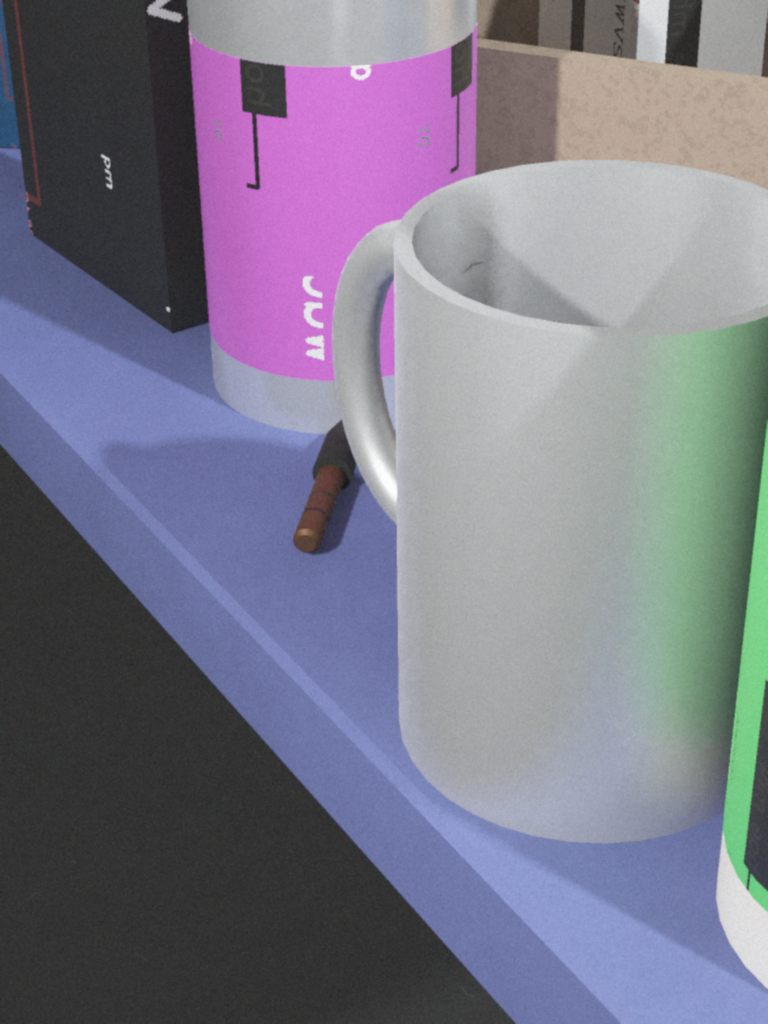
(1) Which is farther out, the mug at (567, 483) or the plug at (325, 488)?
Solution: The plug.
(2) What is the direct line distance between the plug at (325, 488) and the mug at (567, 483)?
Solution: 13.5 cm.
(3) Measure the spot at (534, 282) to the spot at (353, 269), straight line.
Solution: 3.7 cm.
